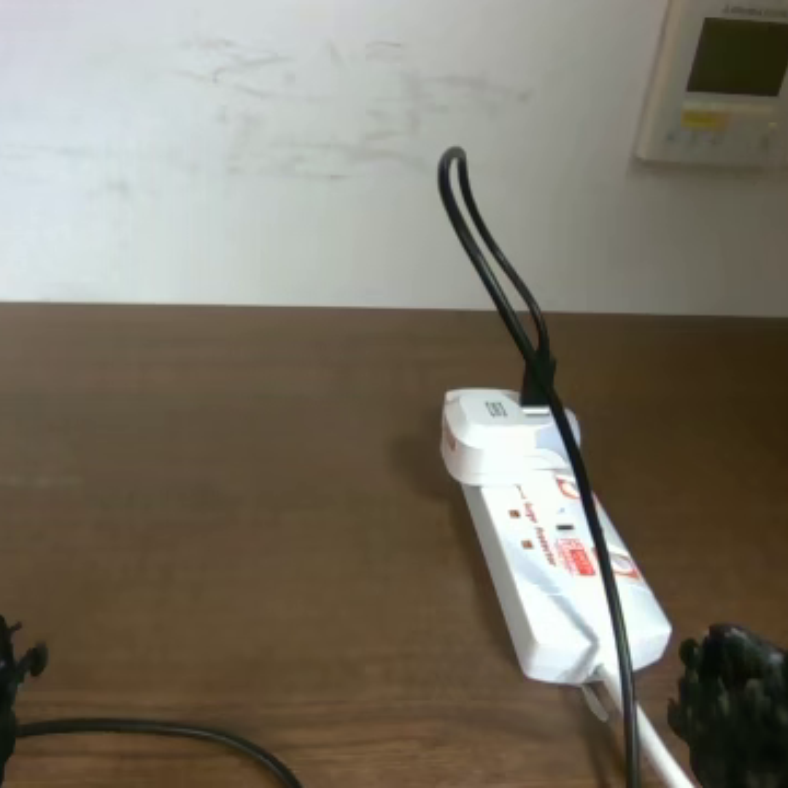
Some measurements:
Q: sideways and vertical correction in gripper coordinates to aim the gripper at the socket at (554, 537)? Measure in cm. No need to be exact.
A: You'd move 9 cm right and 13 cm down.
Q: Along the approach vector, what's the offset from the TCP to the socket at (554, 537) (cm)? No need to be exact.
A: Still 21 cm.
